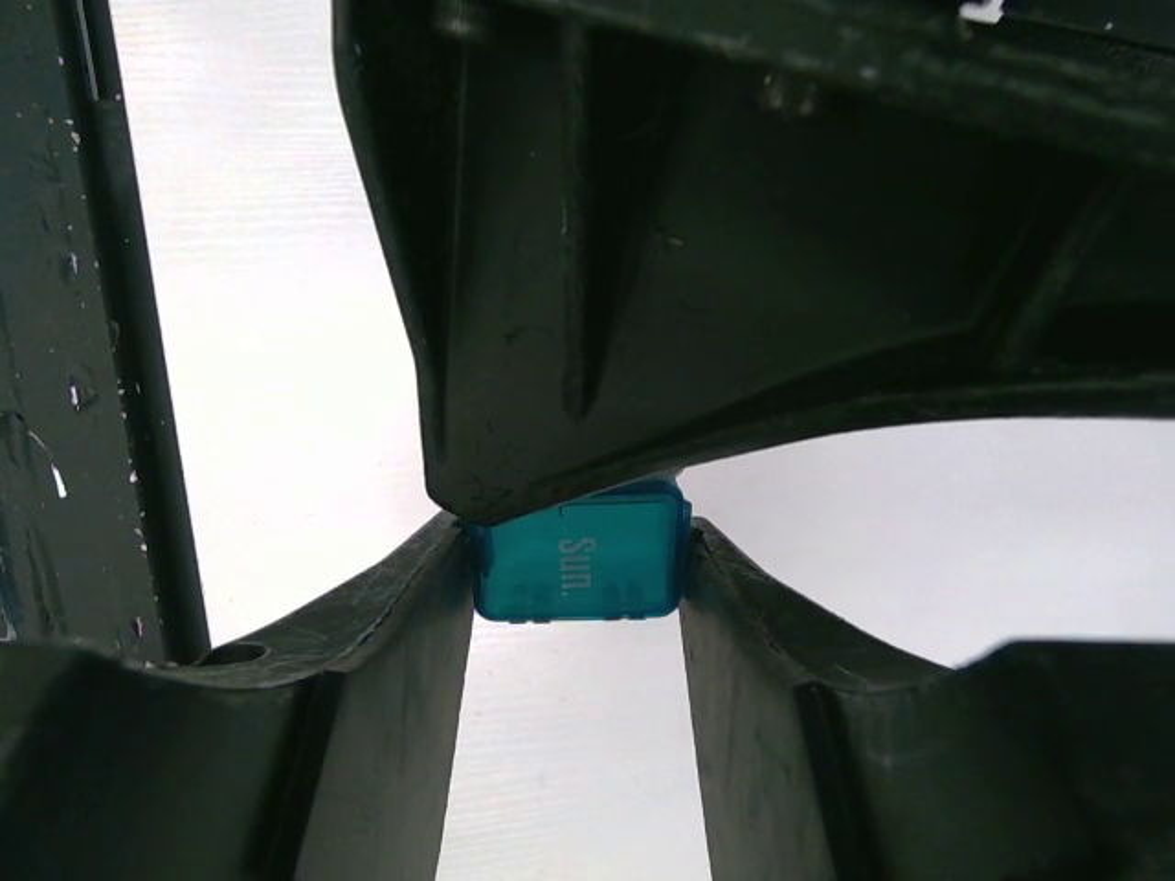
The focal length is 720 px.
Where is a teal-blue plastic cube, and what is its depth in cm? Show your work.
Pixel: (597, 558)
Edge pixels: (479, 558), (685, 547)
Apparent size = sqrt((685 - 479)**2 + (558 - 547)**2) = 206 px
True size ~ 3.6 cm
Distance = focal length * true size / apparent size = 720 * 3.6 / 206 = 12.6 cm
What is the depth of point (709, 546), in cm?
12.0
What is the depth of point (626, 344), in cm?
8.2
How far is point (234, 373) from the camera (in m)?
0.302
